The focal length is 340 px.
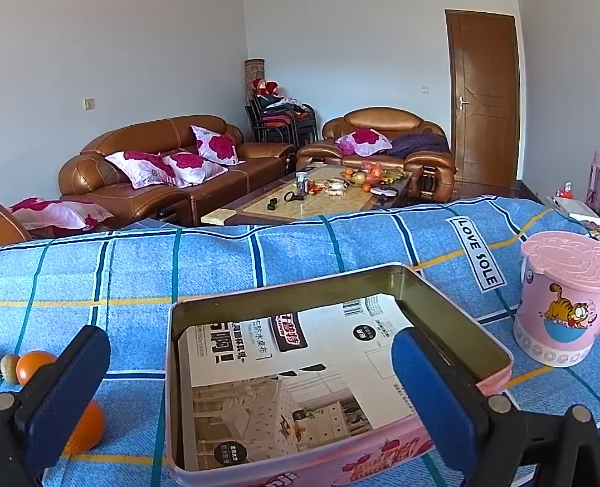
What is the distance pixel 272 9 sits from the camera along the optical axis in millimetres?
3726

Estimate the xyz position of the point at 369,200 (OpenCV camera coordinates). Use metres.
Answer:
(0.354, -0.212, 1.697)

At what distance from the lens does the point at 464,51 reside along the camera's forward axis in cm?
324.7

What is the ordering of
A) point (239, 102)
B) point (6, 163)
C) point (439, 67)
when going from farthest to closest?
point (239, 102)
point (439, 67)
point (6, 163)

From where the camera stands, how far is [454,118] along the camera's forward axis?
142.31 inches

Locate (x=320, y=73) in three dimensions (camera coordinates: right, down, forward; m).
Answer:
(0.311, -2.101, 3.885)

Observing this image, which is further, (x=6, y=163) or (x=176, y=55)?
(x=176, y=55)

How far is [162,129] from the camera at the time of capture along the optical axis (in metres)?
2.65

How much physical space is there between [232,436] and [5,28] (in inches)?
105.89

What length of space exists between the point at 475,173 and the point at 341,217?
410.7 centimetres

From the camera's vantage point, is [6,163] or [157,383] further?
[6,163]

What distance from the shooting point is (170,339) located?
20.4 cm

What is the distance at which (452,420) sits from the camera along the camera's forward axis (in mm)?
71

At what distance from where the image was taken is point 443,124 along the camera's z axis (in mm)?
3660

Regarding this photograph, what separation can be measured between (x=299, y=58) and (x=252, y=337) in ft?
14.28

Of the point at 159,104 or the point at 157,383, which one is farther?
the point at 159,104

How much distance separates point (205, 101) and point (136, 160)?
66.70 inches

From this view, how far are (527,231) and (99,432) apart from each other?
455 mm

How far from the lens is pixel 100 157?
205.5 centimetres

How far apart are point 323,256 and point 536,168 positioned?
386.7 centimetres

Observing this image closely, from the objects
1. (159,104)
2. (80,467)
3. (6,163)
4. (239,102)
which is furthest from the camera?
(239,102)

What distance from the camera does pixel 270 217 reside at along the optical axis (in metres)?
1.49

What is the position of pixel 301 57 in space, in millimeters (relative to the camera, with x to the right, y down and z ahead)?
(79, -2336, 3878)
